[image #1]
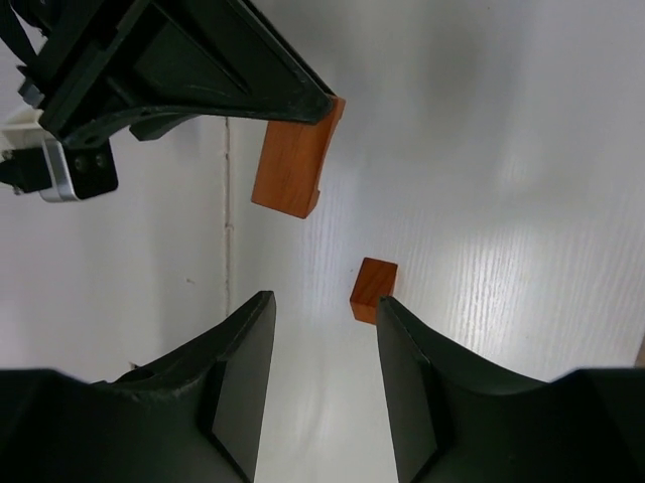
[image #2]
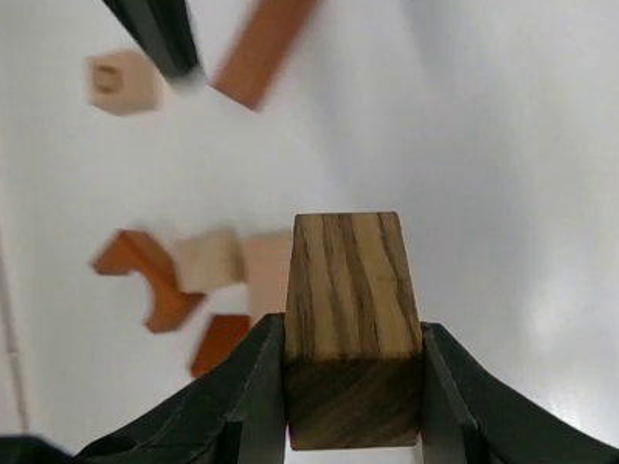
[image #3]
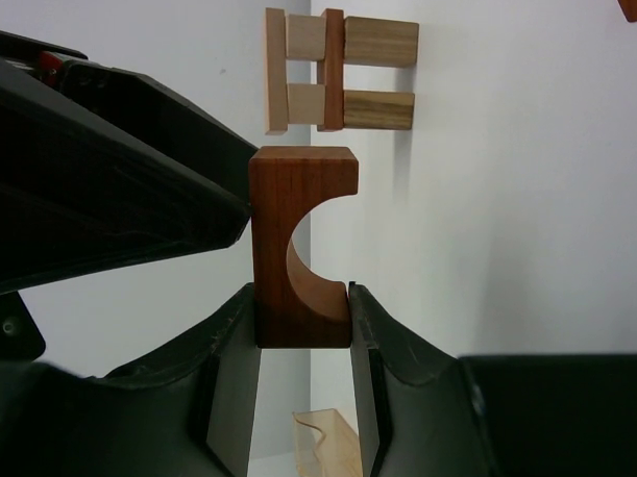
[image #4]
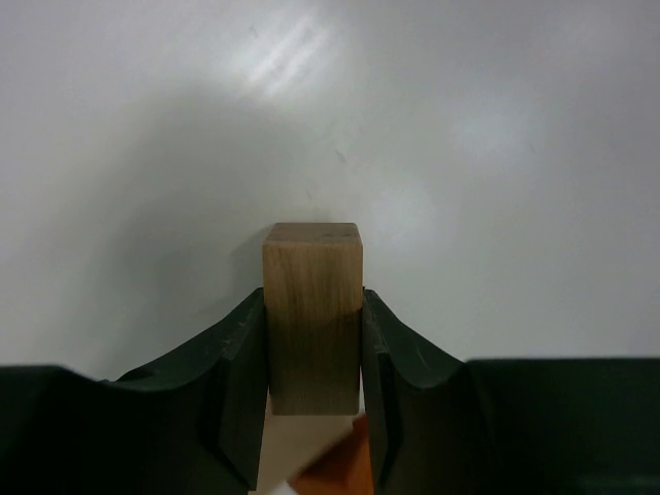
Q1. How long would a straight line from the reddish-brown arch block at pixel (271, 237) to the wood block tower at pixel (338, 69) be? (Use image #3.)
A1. 9 in

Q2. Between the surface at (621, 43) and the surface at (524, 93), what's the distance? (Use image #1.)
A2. 2 in

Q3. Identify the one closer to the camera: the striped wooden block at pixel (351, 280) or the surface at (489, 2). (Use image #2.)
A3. the striped wooden block at pixel (351, 280)

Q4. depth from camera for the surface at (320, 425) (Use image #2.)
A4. 5 in

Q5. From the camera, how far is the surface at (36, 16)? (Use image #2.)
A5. 17 in

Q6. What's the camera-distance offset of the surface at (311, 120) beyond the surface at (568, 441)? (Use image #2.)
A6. 12 in

